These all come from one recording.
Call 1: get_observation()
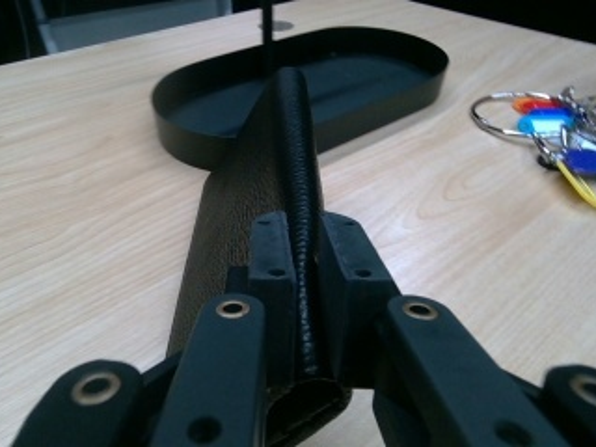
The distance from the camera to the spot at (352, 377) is 0.083 m.
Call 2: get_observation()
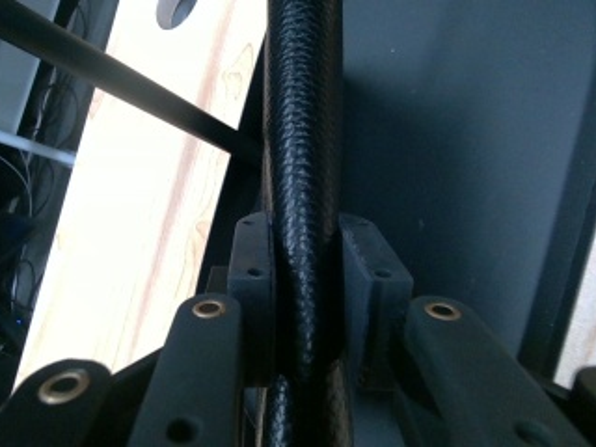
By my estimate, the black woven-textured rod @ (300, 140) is 0.098 m from the camera.
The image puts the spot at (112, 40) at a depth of 0.347 m.
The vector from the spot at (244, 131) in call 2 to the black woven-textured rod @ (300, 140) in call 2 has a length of 0.117 m.
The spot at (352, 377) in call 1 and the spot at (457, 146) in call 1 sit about 0.293 m from each other.
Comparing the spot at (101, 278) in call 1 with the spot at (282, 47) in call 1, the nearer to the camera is the spot at (101, 278) in call 1.
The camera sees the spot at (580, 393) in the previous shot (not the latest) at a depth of 0.057 m.
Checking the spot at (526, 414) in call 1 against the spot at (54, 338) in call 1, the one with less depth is the spot at (526, 414) in call 1.
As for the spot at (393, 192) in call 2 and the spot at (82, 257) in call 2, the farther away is the spot at (82, 257) in call 2.
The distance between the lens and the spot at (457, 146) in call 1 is 0.335 m.
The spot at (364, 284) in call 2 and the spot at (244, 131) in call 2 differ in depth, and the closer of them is the spot at (364, 284) in call 2.
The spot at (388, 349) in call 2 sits 0.078 m from the camera.
